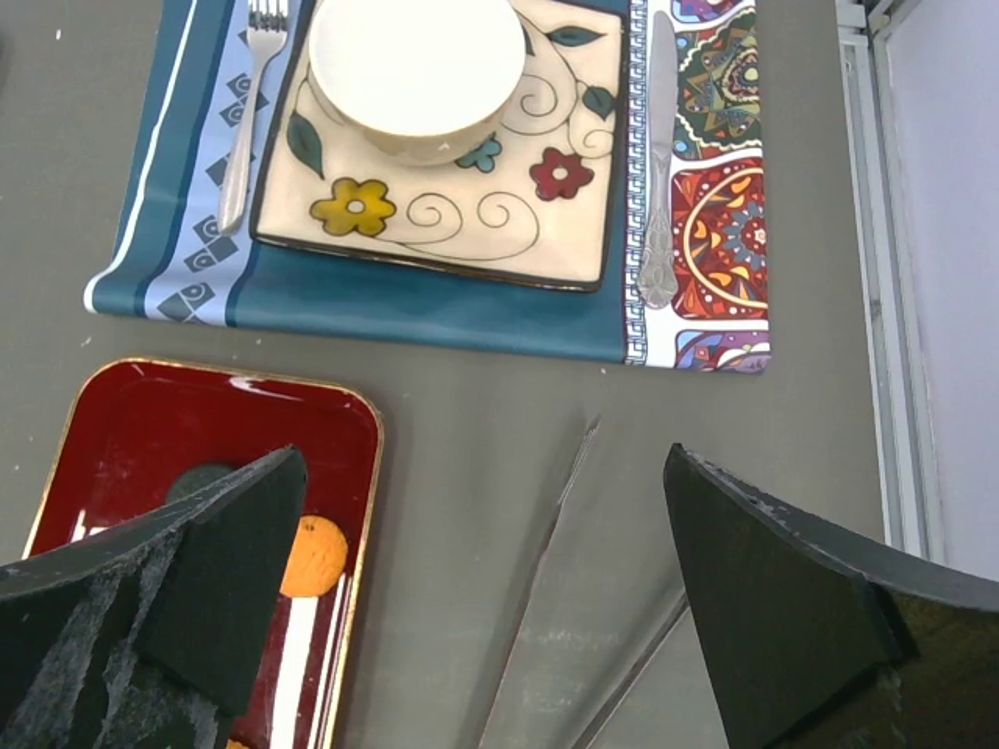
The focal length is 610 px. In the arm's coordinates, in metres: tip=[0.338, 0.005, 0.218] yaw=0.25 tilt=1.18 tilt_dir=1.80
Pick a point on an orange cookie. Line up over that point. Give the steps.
Orange cookie: pixel (317, 560)
Spot straight below the gripper: (467, 526)
Error right in the image ~ -0.078 m
Error up in the image ~ -0.019 m
Image right, in the arm's axes = (cos(yaw), sin(yaw)) = (cos(0.25), sin(0.25)) = (0.969, 0.247)
Image up, in the arm's axes = (-sin(yaw), cos(yaw)) = (-0.247, 0.969)
Move = error right * image right + error up * image up = -0.078 * (0.969, 0.247) + (-0.019) * (-0.247, 0.969) = (-0.071, -0.038) m
Goal = tip + move = (0.338, 0.005) + (-0.071, -0.038) = (0.267, -0.033) m
Length of the move = sqrt((-0.071)**2 + (-0.038)**2) = 0.081 m
Already lined up (within 0.02 m)? 0.081 >= 0.02, so no
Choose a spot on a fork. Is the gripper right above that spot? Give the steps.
Fork: pixel (234, 198)
Spot straight below the gripper: (467, 526)
Error right in the image ~ -0.148 m
Error up in the image ~ 0.196 m
Image right, in the arm's axes = (cos(yaw), sin(yaw)) = (cos(0.25), sin(0.25)) = (0.969, 0.247)
Image up, in the arm's axes = (-sin(yaw), cos(yaw)) = (-0.247, 0.969)
Move = error right * image right + error up * image up = -0.148 * (0.969, 0.247) + 0.196 * (-0.247, 0.969) = (-0.192, 0.153) m
Goal = tip + move = (0.338, 0.005) + (-0.192, 0.153) = (0.146, 0.158) m
Length of the move = sqrt((-0.192)**2 + 0.153**2) = 0.246 m
Lined up (within 0.02 m)? 0.246 >= 0.02, so no
